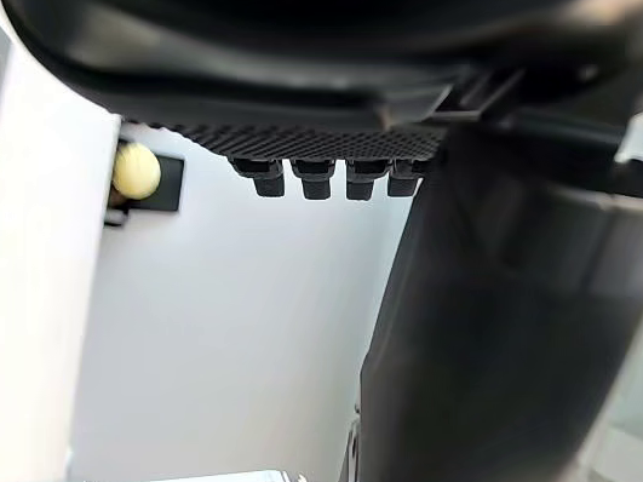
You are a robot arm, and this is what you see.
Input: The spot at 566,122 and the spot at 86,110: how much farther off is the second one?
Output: About 22.5 inches.
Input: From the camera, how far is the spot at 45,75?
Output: 16.5 inches.
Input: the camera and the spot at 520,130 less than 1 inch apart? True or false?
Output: false
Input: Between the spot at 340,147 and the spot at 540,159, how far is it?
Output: Approximately 1.6 inches.
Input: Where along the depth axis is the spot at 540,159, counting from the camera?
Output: It's roughly 1.8 inches from the lens.
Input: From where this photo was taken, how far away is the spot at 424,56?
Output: Roughly 1.7 inches from the viewpoint.
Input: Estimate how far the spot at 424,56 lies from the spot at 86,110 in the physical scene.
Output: Roughly 28.6 inches in a straight line.
